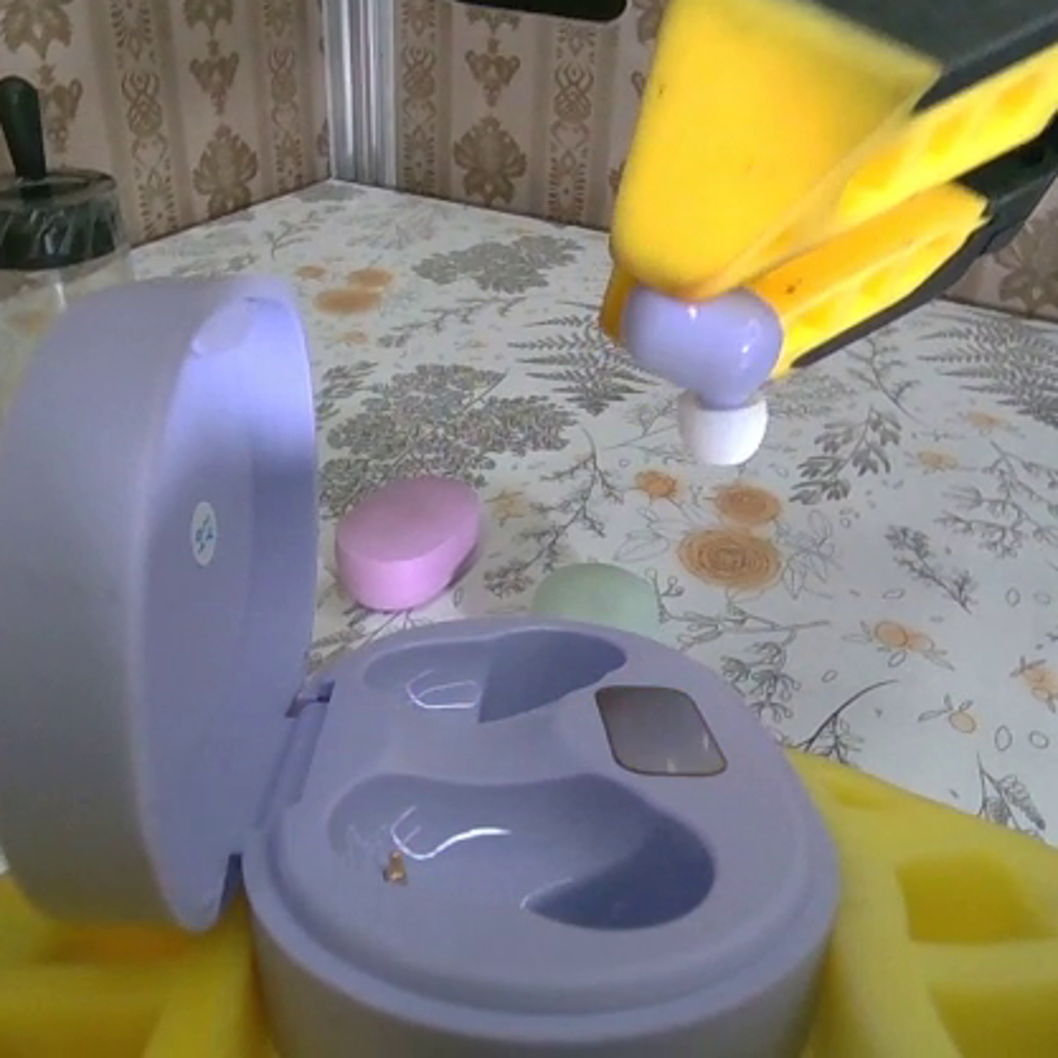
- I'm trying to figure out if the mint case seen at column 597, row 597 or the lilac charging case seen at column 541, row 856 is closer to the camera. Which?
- The lilac charging case
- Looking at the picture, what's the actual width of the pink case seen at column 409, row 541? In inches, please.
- ~1.9 in
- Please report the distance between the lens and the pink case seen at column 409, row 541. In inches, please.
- ~13.3 in
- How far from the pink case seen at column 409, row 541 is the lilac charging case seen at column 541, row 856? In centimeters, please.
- ~27.4 cm
